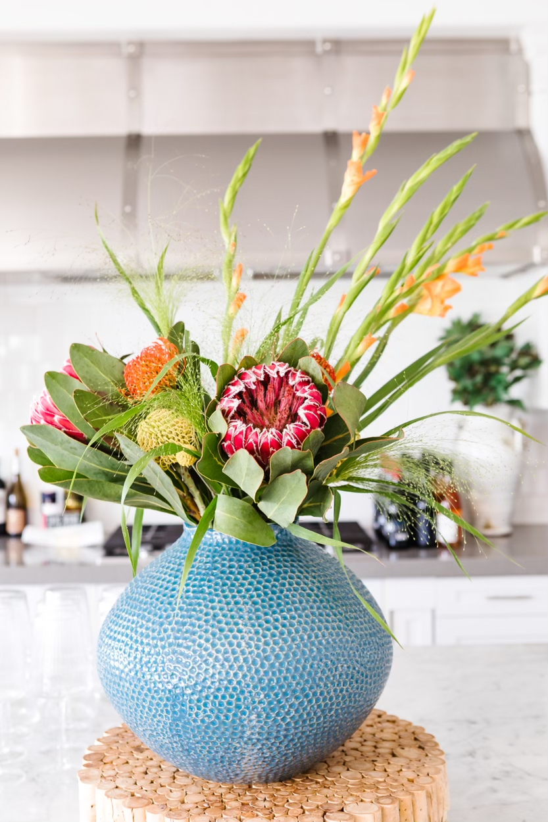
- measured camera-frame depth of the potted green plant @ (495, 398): 336.1 centimeters
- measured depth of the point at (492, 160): 321.2 centimeters
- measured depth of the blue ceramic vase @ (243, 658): 167.9 centimeters
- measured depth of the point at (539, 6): 318.7 centimeters
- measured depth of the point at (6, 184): 313.4 centimeters
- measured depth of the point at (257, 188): 313.1 centimeters
